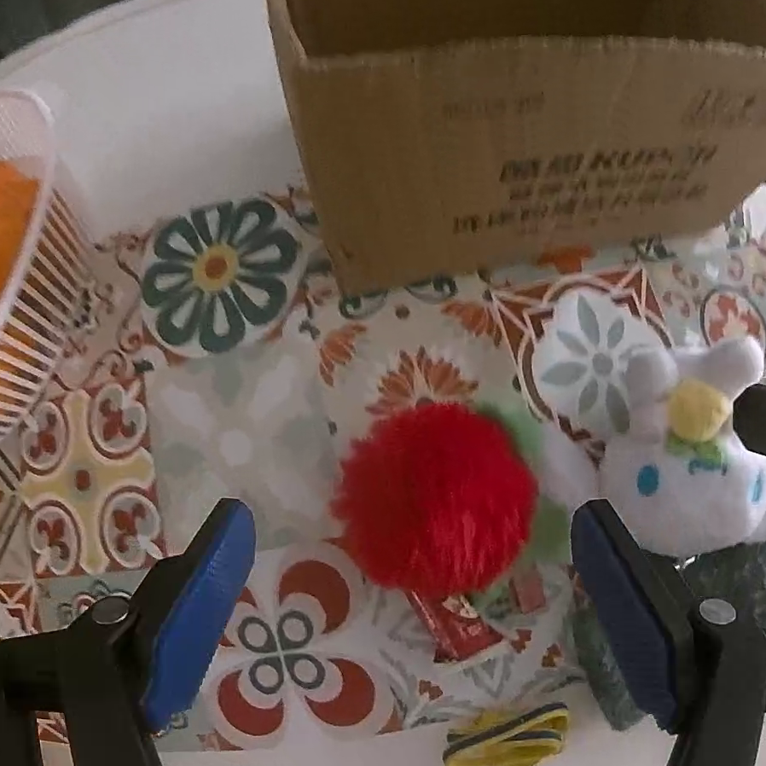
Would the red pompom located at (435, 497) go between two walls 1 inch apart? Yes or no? No
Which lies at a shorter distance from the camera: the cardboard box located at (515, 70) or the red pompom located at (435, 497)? The cardboard box
